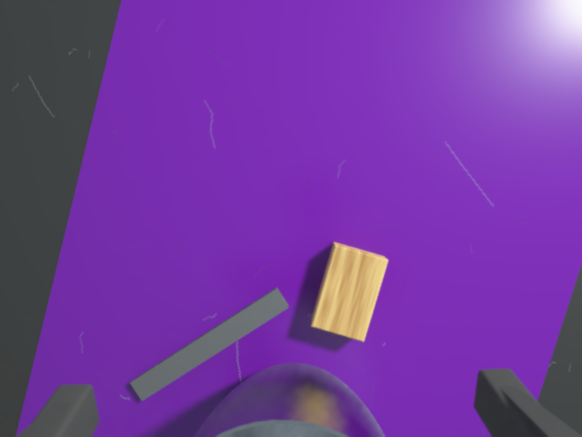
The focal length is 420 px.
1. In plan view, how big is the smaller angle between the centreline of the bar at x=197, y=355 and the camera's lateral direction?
around 33°
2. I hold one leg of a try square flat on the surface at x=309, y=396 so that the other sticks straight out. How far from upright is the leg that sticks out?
around 87°
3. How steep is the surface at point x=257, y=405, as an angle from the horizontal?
around 88°
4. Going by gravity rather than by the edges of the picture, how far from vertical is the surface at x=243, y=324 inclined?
around 90°
